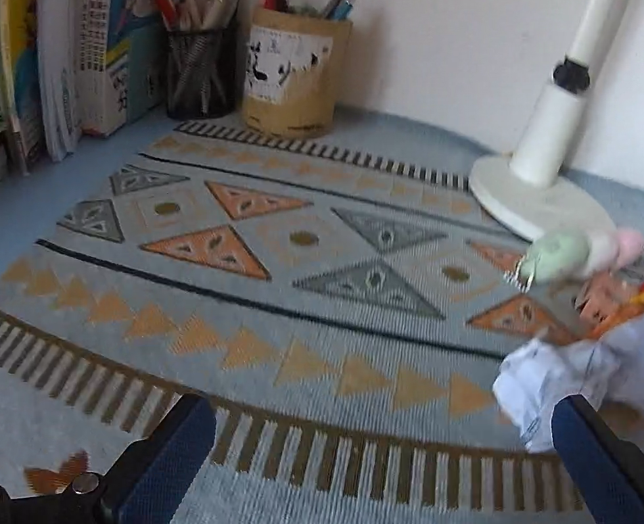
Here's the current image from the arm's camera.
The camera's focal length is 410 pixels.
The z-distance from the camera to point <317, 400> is 16.5 cm.
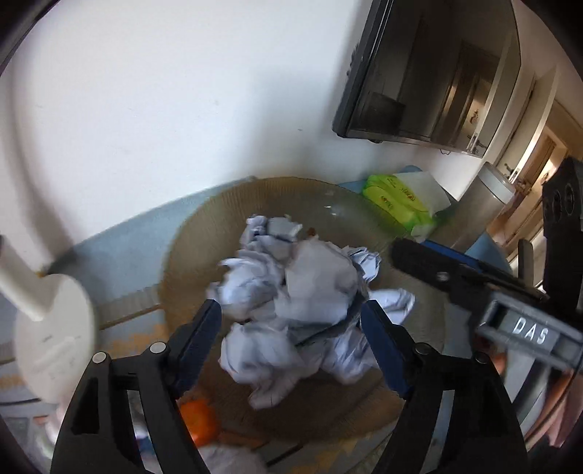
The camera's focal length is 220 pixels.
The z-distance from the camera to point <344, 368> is 14.6 cm.
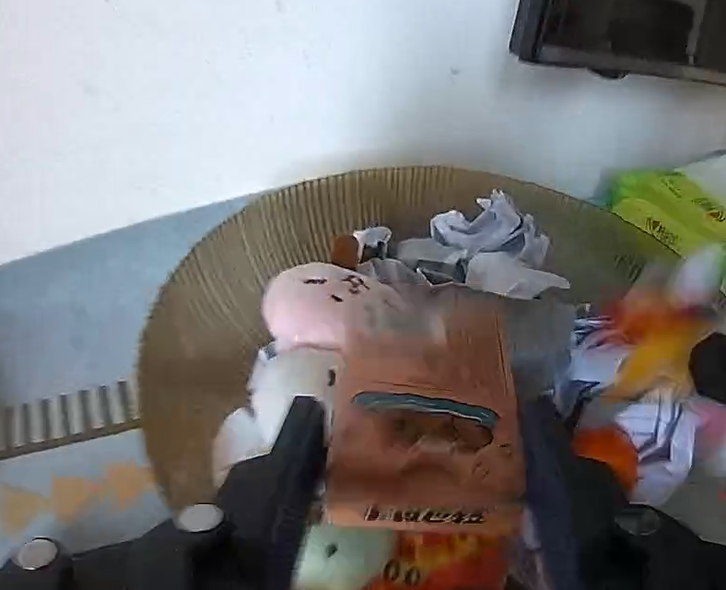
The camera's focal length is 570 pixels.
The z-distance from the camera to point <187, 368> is 19.3 cm.
